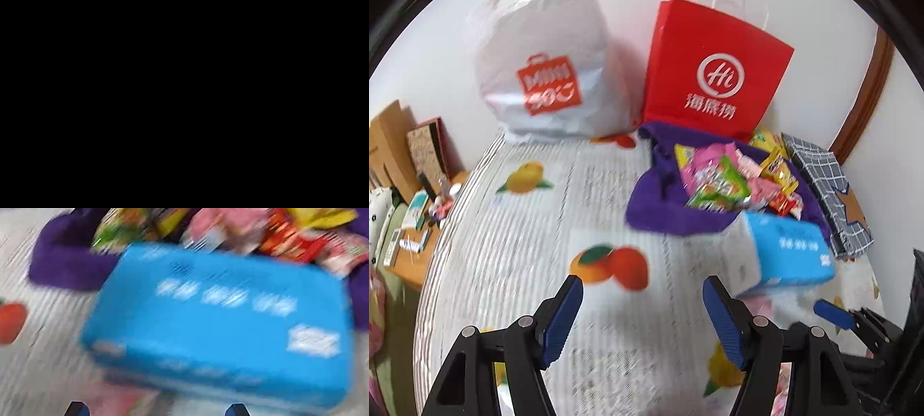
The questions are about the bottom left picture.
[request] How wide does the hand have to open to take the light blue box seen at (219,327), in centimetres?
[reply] Probably around 9.1 cm.
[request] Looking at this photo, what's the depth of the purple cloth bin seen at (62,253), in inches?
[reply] That's 10.0 in.
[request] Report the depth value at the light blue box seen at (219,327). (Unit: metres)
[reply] The depth is 0.159 m.
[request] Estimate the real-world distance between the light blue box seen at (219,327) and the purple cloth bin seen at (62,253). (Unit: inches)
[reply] Around 6.5 in, point to point.
